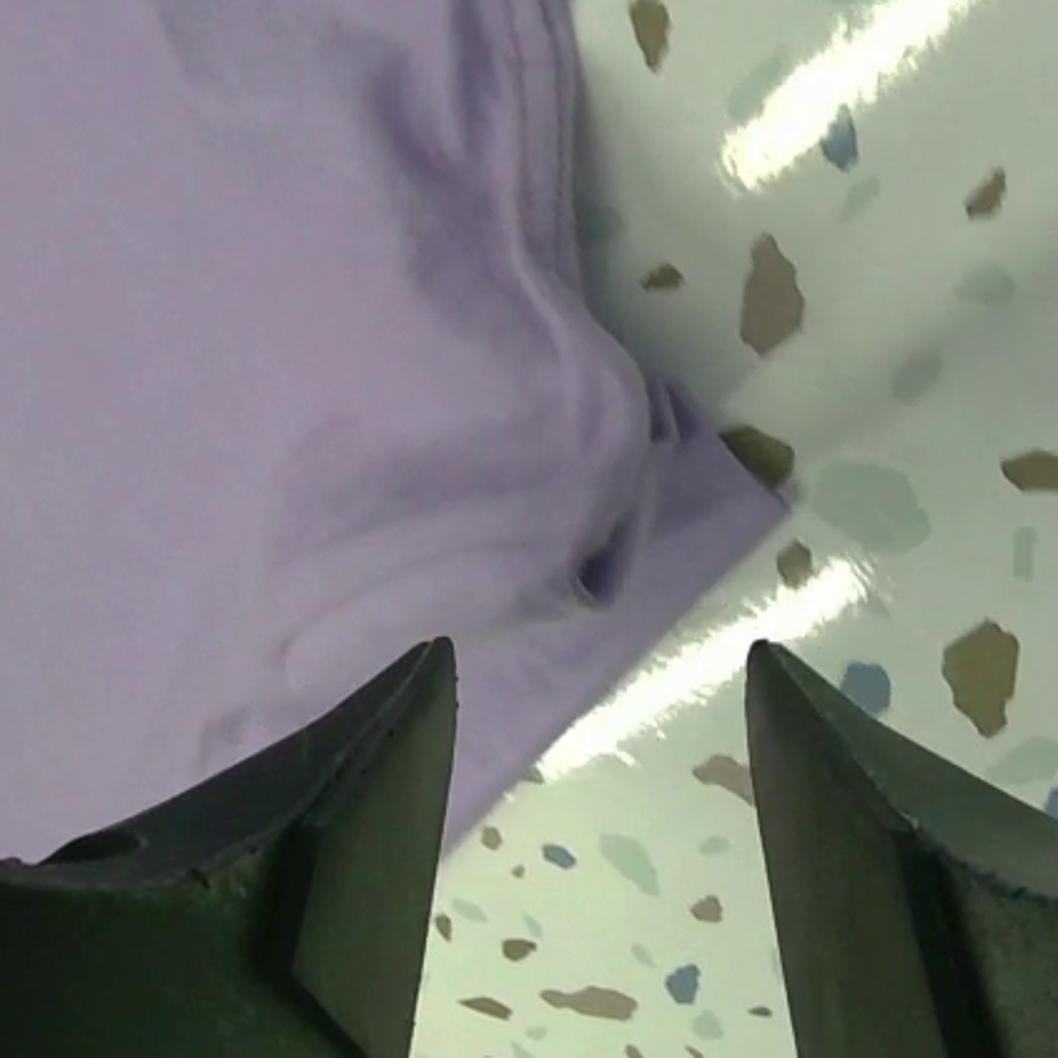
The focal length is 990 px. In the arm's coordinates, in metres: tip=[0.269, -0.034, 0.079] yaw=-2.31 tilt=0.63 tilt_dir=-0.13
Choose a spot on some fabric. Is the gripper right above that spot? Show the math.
Fabric: pixel (204, 387)
Spot straight below the gripper: (732, 512)
Error right in the picture ≈ -0.141 m
Error up in the picture ≈ 0.017 m
Picture right, in the arm's axes = (cos(yaw), sin(yaw)) = (cos(-2.31), sin(-2.31)) = (-0.674, -0.739)
Picture up, in the arm's axes = (-sin(yaw), cos(yaw)) = (0.739, -0.674)
Move = error right * picture right + error up * picture up = -0.141 * (-0.674, -0.739) + 0.017 * (0.739, -0.674) = (0.108, 0.093) m
Goal = tip + move = (0.269, -0.034) + (0.108, 0.093) = (0.377, 0.059) m
Distance to move = sqrt(0.108^2 + 0.093^2) = 0.143 m
Lined up (within 0.02 m)? 0.143 >= 0.02, so no
